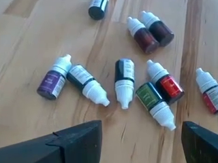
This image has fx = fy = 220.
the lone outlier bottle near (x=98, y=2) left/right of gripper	left
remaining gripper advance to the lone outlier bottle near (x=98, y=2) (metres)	0.172
